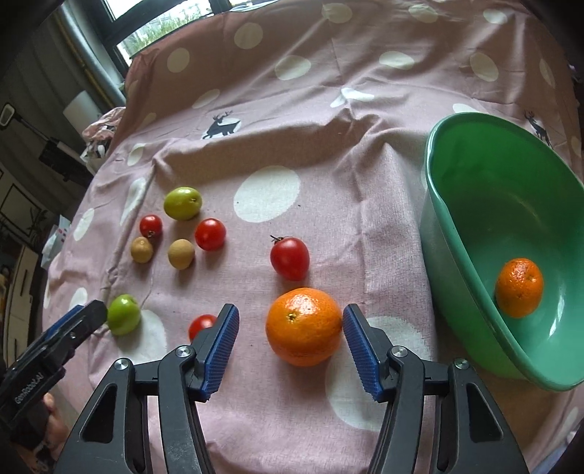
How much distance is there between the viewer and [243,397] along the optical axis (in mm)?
122

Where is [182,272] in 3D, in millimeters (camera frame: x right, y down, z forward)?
(-101, 32, 189)

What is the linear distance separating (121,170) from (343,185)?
41.8 centimetres

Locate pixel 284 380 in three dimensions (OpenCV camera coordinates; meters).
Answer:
(-0.005, 0.092, 0.124)

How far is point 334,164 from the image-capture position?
208 mm

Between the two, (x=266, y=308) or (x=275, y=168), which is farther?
(x=275, y=168)

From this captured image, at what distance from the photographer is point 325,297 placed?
4.65 inches

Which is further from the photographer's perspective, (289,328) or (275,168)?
(275,168)

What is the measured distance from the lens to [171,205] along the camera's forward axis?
0.20 metres

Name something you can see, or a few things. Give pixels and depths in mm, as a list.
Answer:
- pink spotted cloth [328,120]: 202 mm
- large orange [302,326]: 104 mm
- small red tomato [150,226]: 205 mm
- oblong red tomato [290,258]: 149 mm

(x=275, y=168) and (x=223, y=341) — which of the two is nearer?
(x=223, y=341)

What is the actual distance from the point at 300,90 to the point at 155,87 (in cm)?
41.0

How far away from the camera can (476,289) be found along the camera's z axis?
5.9 cm

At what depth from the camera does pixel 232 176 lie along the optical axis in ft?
0.78

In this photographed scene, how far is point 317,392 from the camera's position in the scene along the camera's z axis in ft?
0.37

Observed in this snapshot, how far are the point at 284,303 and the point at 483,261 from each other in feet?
0.51

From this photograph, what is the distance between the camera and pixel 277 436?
0.309ft

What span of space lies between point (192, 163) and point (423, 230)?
247 mm
